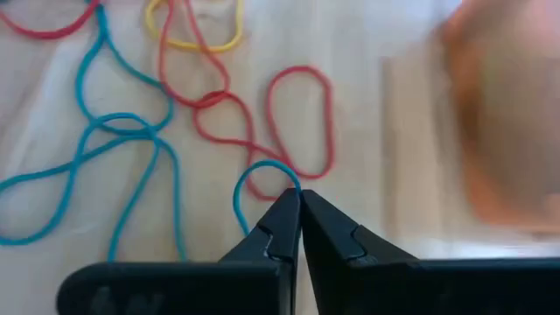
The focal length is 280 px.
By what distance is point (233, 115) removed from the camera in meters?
0.15

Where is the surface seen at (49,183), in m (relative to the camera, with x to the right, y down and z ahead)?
(-0.095, 0.011, 0.117)

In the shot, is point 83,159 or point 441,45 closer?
point 83,159

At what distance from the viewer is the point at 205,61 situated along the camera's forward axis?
154mm

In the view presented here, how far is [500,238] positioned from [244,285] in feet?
0.69

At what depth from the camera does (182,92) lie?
0.476 feet

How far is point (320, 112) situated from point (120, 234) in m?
0.12

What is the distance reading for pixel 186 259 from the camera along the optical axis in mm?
124

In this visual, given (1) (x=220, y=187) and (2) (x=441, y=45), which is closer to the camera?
(1) (x=220, y=187)

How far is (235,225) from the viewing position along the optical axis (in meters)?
0.13

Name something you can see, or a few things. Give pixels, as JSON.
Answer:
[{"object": "blue rubber band", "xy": [253, 180]}]

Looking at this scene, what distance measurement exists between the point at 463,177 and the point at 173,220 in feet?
0.59

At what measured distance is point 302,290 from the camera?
0.14 meters

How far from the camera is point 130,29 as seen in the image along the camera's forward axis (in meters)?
0.15

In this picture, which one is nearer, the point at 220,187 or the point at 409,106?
the point at 220,187

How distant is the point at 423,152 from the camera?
182 millimetres

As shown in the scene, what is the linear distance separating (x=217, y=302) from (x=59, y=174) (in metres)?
0.12

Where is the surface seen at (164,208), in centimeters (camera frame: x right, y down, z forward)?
(-5.1, 2.4, 12.7)
